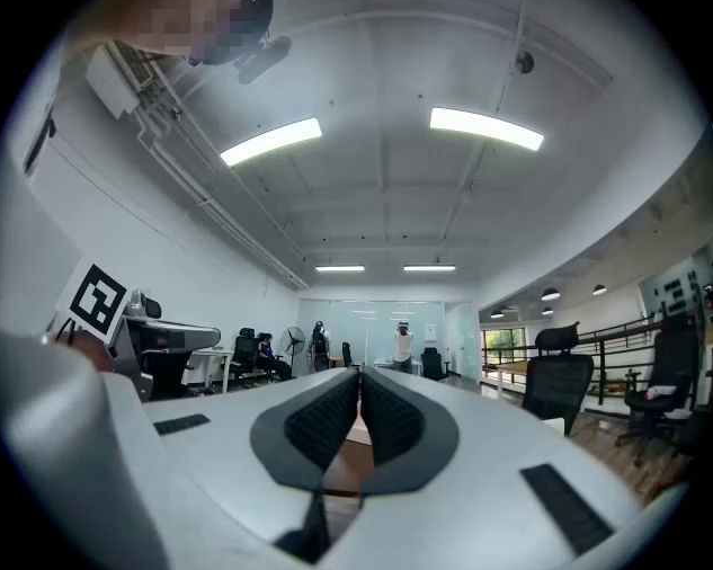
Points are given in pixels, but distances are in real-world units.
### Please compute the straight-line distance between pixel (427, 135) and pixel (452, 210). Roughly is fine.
1.7 metres

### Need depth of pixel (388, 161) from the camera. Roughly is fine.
2.4 metres

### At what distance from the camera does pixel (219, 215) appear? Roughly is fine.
2.3 metres

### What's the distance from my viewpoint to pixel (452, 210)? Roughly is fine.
3.1 metres

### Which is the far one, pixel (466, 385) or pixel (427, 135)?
pixel (466, 385)

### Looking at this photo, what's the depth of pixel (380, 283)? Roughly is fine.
5.2 metres

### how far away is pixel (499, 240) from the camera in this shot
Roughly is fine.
3.3 metres

